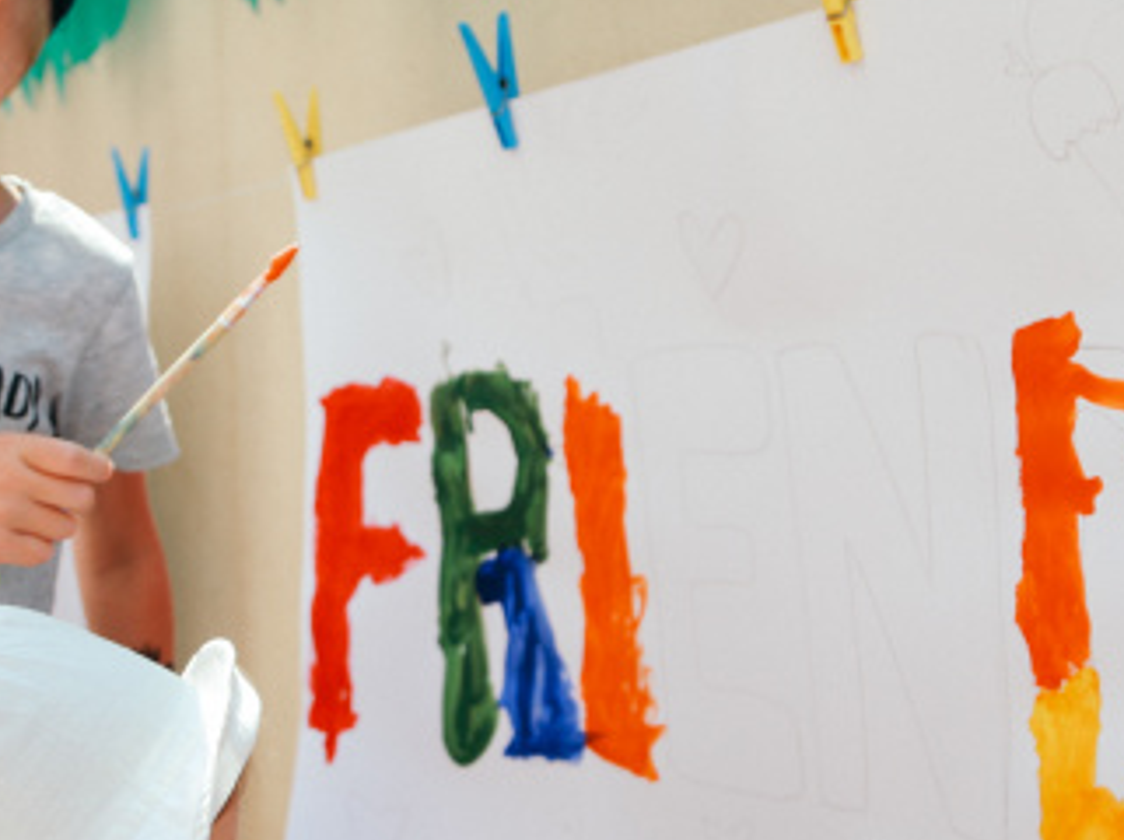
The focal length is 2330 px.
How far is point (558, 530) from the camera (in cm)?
128.2
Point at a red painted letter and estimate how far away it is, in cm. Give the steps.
Position in the image: (351, 537)
Endpoints: (330, 757), (376, 383)
Apparent size = sqrt((376 - 330)**2 + (757 - 383)**2) = 377 px
Physical size ~ 23.0 cm
Depth = focal length * physical size / apparent size = 2330 * 23.0 / 377 = 142.1 cm
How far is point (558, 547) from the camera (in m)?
1.281
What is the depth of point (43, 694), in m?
0.880
